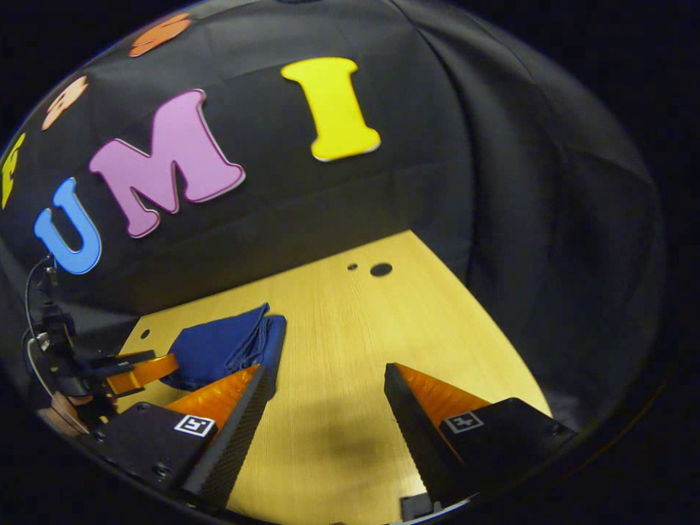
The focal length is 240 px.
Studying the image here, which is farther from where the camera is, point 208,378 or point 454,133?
point 454,133

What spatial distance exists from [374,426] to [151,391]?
56.8 centimetres

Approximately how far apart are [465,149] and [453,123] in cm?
10.4

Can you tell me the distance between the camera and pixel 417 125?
0.522 m

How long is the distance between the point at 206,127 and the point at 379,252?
59.3 centimetres

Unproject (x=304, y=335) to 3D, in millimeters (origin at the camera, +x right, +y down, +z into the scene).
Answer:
(-91, 171, 451)

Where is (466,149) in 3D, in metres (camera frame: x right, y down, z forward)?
(0.379, -0.397, 0.589)

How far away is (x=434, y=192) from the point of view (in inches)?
25.60

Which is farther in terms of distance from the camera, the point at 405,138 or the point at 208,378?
the point at 405,138

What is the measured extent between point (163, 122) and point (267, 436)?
0.760 m

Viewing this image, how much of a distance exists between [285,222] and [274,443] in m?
0.563

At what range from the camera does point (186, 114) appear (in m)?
0.329

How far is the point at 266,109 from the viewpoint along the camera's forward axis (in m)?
0.396

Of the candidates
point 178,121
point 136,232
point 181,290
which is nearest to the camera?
point 178,121

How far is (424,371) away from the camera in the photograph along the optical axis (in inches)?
12.22

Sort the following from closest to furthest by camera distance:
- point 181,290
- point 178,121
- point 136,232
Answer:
point 178,121 → point 136,232 → point 181,290

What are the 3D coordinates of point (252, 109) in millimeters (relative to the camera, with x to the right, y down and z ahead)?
(-203, -400, 386)

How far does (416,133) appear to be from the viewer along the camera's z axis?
0.536 metres

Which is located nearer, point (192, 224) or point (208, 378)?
point (208, 378)

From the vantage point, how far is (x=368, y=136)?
0.504 metres

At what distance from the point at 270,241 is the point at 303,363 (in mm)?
384

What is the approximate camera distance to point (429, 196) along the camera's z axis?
65.2 centimetres

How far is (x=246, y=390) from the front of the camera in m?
0.108
